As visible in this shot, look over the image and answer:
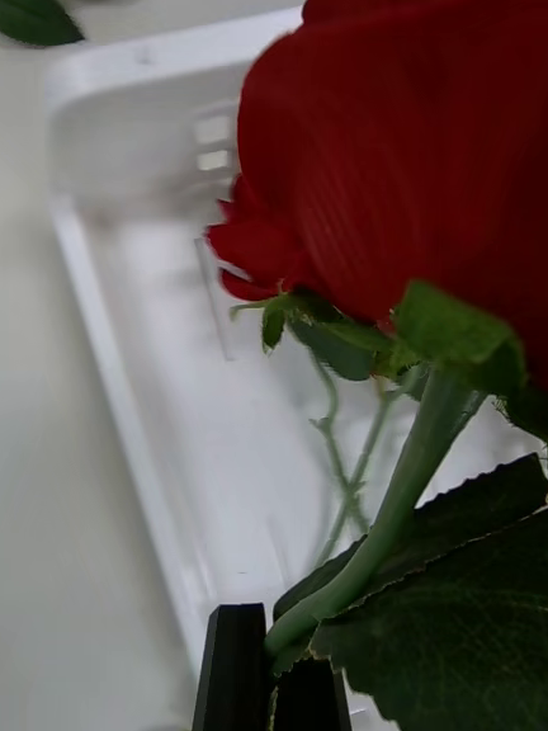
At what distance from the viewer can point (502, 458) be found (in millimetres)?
334

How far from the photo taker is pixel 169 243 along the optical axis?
28.6 cm

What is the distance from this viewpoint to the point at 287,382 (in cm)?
30.5

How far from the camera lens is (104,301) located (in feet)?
0.848

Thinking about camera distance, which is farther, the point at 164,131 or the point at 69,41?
the point at 69,41

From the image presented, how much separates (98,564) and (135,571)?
24mm

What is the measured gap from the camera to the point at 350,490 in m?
0.319

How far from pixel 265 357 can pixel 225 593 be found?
15.6 cm

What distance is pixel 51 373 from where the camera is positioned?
0.298 metres

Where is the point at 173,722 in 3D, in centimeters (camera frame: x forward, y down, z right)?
(34.0, 25.0, -7.1)

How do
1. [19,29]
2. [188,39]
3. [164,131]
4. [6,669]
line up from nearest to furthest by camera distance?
[188,39], [164,131], [19,29], [6,669]

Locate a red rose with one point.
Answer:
[407, 179]

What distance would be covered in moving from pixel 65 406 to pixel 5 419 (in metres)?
0.037

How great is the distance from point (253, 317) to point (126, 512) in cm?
14.8

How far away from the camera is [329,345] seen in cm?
25.8

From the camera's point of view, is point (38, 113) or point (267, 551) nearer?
point (38, 113)

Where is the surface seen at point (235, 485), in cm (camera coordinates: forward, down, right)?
(31.0, 7.5, -2.4)

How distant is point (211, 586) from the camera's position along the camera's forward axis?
317mm
